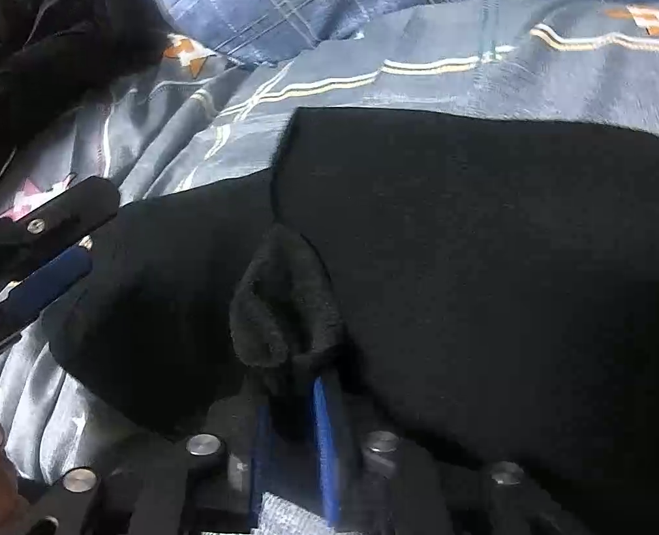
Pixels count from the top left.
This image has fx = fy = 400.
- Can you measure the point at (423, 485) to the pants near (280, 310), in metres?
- 0.078 m.
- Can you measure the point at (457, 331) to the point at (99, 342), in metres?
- 0.186 m.
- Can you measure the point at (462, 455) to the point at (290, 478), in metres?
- 0.056 m.
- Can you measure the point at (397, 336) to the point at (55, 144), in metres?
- 0.408 m.
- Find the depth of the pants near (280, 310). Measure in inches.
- 5.1 in.
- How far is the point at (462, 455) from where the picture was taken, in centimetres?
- 9.5 cm.
